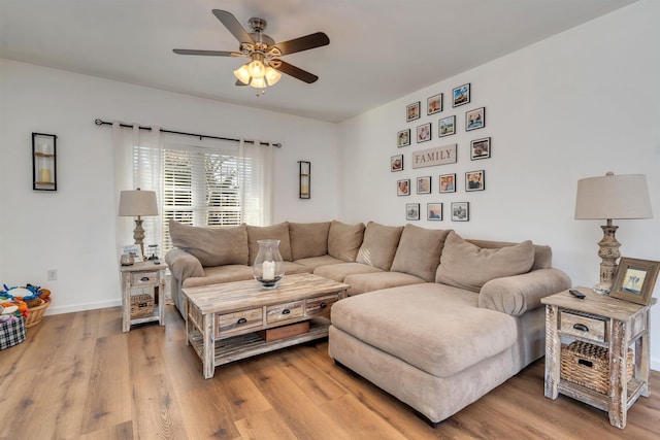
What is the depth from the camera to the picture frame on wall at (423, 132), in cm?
361.5
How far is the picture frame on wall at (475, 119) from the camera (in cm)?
310.2
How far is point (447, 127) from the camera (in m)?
3.36
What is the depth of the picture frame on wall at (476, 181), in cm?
311.5
